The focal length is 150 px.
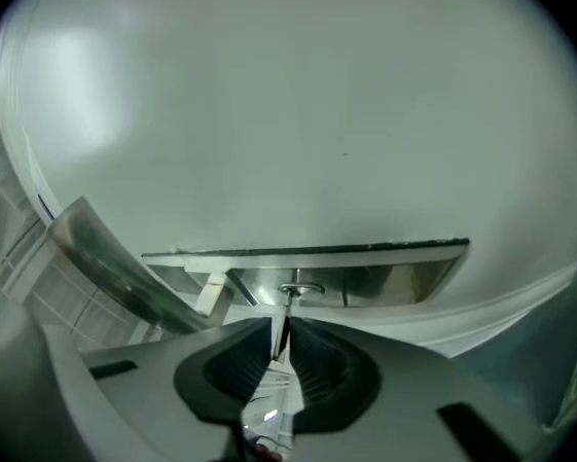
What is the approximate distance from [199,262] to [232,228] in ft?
0.18

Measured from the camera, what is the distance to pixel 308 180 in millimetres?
77

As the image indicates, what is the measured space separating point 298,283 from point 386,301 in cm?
8.4

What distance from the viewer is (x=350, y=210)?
0.08 metres

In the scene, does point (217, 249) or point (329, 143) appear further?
point (217, 249)

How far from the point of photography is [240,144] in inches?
2.71

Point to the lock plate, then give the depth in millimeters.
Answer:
[392,278], 99 millimeters

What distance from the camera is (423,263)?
0.288 ft

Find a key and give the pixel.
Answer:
[286,309]

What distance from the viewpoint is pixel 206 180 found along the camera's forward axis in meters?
0.08

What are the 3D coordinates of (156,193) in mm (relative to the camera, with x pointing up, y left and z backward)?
(30, 99, -94)

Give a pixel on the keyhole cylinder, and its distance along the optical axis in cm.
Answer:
(299, 288), 11.7 cm

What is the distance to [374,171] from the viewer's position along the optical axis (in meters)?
0.07

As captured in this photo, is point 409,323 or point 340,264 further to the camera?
point 409,323

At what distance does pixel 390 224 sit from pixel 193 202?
127 mm

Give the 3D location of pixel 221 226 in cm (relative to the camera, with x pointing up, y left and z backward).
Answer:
(0.3, 4.8, -10.6)

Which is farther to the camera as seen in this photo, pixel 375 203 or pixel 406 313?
pixel 406 313

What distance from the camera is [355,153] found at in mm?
65

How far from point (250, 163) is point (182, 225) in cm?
8.3

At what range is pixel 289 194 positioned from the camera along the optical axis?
0.08m
